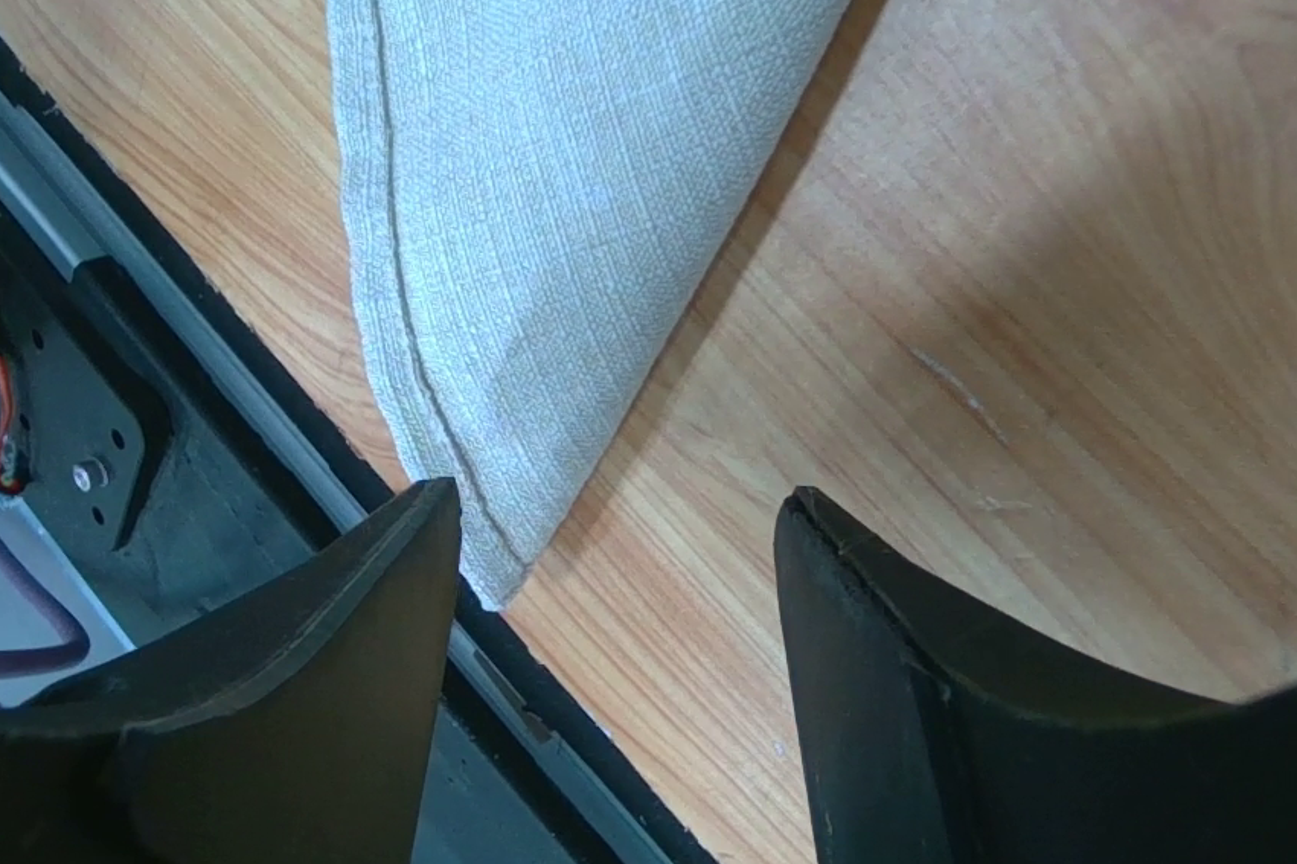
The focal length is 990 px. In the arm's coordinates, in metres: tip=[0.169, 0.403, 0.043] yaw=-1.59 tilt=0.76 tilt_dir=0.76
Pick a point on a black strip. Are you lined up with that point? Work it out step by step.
Black strip: at (23, 93)
Spot straight below the gripper: (707, 437)
Error right in the picture ~ -0.216 m
Error up in the picture ~ 0.052 m
Picture right, in the arm's axes = (cos(yaw), sin(yaw)) = (cos(-1.59), sin(-1.59)) = (-0.019, -1.000)
Picture up, in the arm's axes = (-sin(yaw), cos(yaw)) = (1.000, -0.019)
Move = error right * picture right + error up * picture up = -0.216 * (-0.019, -1.000) + 0.052 * (1.000, -0.019) = (0.056, 0.215) m
New position = tip + move = (0.169, 0.403) + (0.056, 0.215) = (0.225, 0.618) m
Distance to move = sqrt(0.056**2 + 0.215**2) = 0.222 m
Lined up (within 0.02 m)? 0.222 >= 0.02, so no
